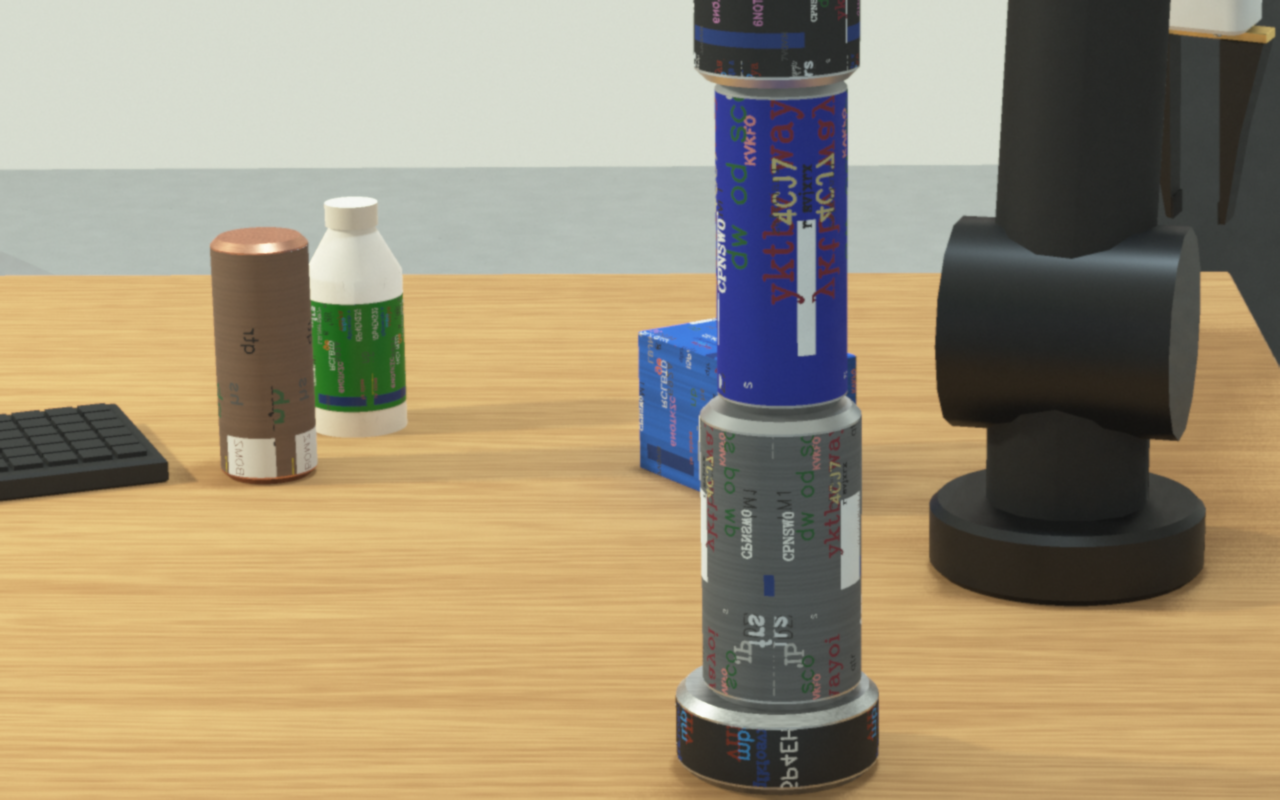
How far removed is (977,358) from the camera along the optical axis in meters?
1.574

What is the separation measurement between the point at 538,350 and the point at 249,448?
33.0cm

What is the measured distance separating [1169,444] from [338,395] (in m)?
0.471

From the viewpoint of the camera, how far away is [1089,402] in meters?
1.569

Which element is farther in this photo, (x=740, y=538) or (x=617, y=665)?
(x=617, y=665)

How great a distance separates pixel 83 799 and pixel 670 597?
1.151 feet

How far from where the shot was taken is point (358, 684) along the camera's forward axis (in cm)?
148.8

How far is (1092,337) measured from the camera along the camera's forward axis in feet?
5.102

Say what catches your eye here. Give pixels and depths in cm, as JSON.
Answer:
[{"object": "can", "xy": [781, 555], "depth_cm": 132.6}]

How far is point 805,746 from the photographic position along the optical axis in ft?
4.406

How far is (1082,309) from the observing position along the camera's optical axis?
155.6 centimetres

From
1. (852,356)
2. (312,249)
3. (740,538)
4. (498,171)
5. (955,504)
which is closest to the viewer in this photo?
(740,538)

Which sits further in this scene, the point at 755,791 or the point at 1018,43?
the point at 1018,43

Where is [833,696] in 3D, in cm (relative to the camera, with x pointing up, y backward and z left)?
(-12.1, -134.9, -7.9)

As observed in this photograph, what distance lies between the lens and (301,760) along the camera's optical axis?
139.8 cm

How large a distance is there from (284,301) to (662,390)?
20.9cm

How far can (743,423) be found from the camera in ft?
4.330

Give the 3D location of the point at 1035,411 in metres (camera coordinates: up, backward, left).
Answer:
(-0.006, -1.585, -0.190)
